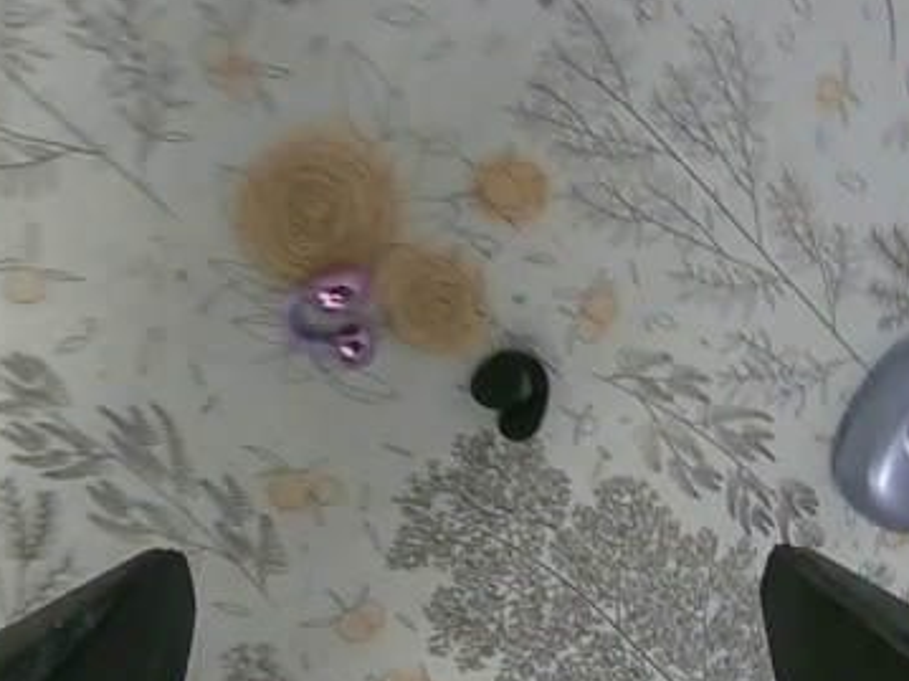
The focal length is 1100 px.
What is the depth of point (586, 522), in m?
0.346
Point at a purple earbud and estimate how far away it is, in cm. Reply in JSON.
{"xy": [325, 325], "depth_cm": 30.4}
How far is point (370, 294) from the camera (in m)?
0.305
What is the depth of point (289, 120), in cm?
28.8
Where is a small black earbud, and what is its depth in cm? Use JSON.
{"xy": [512, 386], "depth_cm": 31.8}
